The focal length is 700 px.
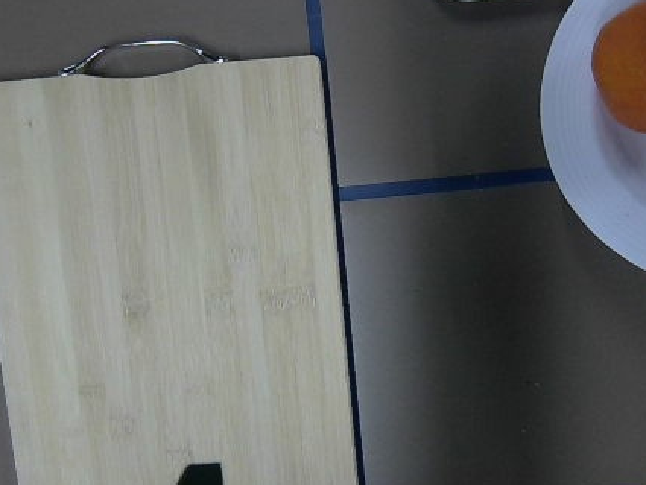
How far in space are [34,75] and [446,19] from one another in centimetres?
28.4

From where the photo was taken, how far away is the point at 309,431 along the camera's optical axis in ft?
1.648

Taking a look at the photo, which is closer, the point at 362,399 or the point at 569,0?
the point at 569,0

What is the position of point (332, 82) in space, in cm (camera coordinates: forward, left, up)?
(48.1, -0.6, 10.9)

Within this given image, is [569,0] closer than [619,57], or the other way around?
[619,57]

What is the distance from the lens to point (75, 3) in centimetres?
49.0

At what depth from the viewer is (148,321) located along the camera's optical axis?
1.640ft

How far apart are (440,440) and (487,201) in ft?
0.574

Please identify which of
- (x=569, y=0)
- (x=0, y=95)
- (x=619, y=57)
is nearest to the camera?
(x=619, y=57)

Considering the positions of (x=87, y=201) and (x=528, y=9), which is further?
(x=87, y=201)

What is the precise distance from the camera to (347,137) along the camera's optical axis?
1.589 feet

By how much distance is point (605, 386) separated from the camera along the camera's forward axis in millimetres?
489

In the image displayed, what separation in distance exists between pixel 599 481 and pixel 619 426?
4.3cm

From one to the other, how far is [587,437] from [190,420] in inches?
11.11

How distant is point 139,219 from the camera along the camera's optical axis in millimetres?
492

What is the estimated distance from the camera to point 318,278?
486 mm

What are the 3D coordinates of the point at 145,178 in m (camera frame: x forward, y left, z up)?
(0.488, 0.120, 0.043)

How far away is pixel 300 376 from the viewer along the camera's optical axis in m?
0.497

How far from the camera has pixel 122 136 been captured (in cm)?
48.7

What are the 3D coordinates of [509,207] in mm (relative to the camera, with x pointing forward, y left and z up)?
(480, -129, 24)

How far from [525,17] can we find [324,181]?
0.175m

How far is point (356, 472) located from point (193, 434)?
0.118 meters

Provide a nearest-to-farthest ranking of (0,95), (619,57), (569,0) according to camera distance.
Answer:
(619,57) < (569,0) < (0,95)
